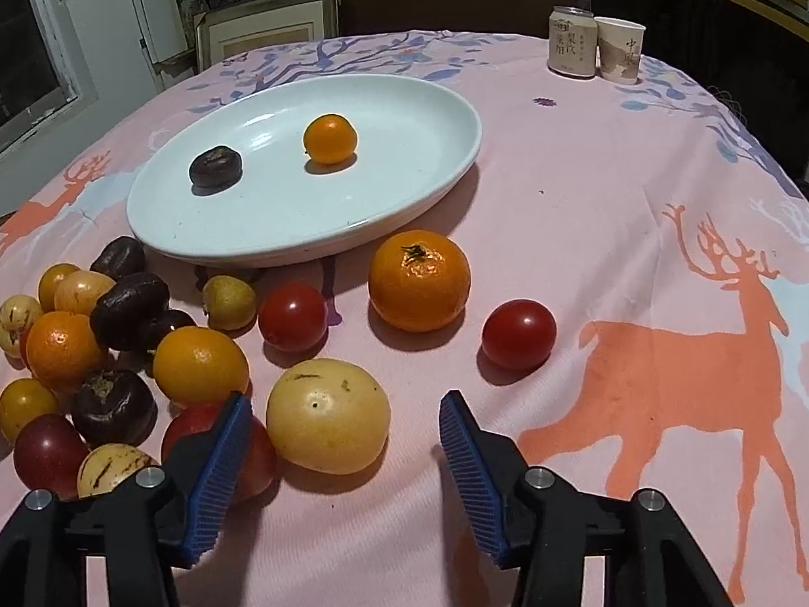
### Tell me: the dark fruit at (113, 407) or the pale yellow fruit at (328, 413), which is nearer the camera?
The pale yellow fruit

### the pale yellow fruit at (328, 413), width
4.2 centimetres

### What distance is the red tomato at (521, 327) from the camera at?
14.4 centimetres

